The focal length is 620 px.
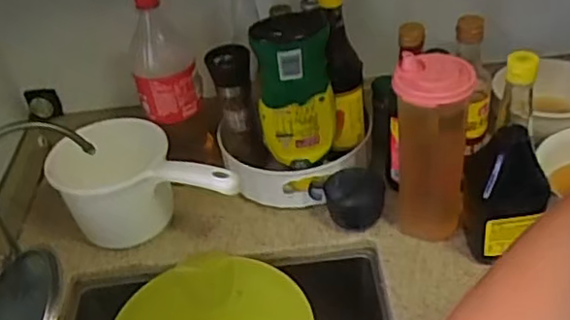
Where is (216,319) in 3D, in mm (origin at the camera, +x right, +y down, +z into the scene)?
(-87, 203, 793)

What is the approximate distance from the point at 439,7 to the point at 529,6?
5.55 inches

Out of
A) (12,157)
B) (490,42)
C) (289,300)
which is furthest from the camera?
(490,42)

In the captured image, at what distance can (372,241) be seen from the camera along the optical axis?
0.798 m

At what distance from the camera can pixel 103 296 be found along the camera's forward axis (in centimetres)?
85.8

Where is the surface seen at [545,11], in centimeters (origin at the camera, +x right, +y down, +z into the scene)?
(41.1, -23.5, 98.4)

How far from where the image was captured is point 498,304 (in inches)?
15.00

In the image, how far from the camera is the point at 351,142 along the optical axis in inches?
33.83

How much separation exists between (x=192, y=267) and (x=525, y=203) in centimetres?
40.5

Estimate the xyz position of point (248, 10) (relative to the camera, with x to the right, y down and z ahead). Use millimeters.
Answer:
(-48, -199, 835)

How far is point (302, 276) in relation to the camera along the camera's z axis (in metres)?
0.947

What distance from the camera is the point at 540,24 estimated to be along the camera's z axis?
1008mm

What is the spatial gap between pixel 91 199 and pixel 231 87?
0.734 feet

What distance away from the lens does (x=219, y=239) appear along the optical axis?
834 millimetres

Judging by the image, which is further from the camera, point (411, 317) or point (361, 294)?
point (361, 294)

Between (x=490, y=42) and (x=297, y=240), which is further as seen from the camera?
(x=490, y=42)

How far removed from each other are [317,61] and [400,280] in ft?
0.913

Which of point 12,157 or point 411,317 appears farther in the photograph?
point 12,157

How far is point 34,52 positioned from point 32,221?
246 mm

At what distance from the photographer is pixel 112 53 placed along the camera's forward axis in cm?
93.8

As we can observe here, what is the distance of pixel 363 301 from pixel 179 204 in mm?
315

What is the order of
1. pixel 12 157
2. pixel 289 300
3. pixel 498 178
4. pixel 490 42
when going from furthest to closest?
pixel 490 42
pixel 12 157
pixel 289 300
pixel 498 178

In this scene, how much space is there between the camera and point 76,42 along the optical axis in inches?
36.00
